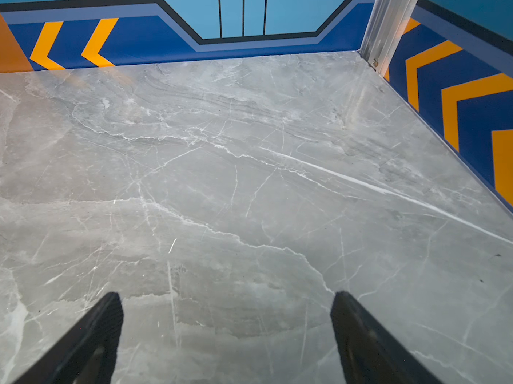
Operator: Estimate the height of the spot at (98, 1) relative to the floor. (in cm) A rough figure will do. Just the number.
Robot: 7
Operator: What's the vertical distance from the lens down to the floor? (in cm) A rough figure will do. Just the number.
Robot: 18
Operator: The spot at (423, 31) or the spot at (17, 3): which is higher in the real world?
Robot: spot at (17, 3)
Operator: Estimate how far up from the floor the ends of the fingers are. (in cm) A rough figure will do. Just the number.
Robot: 8
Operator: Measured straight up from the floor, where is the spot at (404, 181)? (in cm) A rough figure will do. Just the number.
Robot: 0
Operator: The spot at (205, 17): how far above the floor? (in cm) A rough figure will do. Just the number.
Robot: 5
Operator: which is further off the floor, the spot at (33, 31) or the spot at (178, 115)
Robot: spot at (33, 31)
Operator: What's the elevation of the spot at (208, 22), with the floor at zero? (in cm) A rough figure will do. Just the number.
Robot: 4
